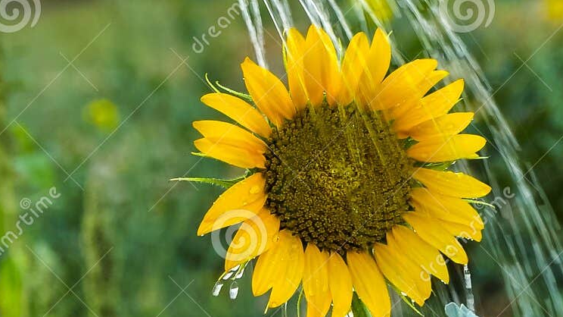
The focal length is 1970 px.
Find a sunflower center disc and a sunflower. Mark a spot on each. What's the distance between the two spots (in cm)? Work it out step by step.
Sunflower center disc: pixel (338, 177), depth ≈ 84.6 cm
Sunflower: pixel (343, 176), depth ≈ 84.7 cm
Gap in the image plane ≈ 0.2 cm
Depth gap = 84.7 - 84.6 = 0.1 cm
Straight-line distance = sqrt(gap in the image plane^2 + depth gap^2) = sqrt(0.2^2 + 0.1^2) = 0.2 cm
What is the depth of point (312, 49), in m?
0.85
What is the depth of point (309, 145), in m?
0.84
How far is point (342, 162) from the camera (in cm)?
84.6
